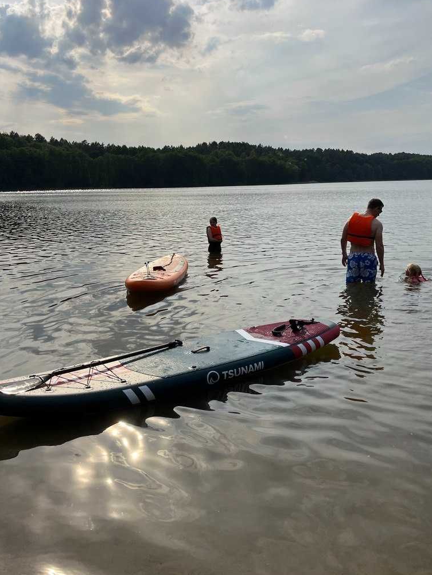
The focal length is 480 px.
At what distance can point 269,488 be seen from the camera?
4236 millimetres

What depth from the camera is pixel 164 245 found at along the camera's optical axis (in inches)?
858

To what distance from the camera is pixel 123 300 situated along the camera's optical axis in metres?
11.6

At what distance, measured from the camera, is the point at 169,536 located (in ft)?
12.0

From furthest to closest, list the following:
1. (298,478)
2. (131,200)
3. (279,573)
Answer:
(131,200) > (298,478) > (279,573)

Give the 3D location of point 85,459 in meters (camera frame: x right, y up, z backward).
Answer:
(-1.33, -1.75, -4.81)

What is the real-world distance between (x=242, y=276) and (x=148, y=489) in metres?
10.3

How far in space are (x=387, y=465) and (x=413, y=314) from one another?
5.90m

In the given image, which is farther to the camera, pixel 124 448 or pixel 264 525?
pixel 124 448

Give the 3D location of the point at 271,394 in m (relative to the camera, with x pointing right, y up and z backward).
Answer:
(0.72, -1.42, -6.25)

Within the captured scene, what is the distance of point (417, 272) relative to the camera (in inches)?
492

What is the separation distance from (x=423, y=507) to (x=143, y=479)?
244cm

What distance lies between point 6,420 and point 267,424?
3.11 m

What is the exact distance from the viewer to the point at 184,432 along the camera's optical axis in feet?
17.4

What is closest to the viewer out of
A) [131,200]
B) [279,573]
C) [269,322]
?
[279,573]

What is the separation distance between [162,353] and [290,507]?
11.1 feet

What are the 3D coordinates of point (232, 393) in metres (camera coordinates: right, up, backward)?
(0.22, -1.42, -6.36)

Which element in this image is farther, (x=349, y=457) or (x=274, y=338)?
(x=274, y=338)

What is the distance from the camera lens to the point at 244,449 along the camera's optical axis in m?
4.86

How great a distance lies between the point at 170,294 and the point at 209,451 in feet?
25.0

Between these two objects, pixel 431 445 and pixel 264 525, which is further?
pixel 431 445

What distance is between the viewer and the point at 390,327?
8.97 meters

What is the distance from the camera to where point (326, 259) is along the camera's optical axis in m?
16.8
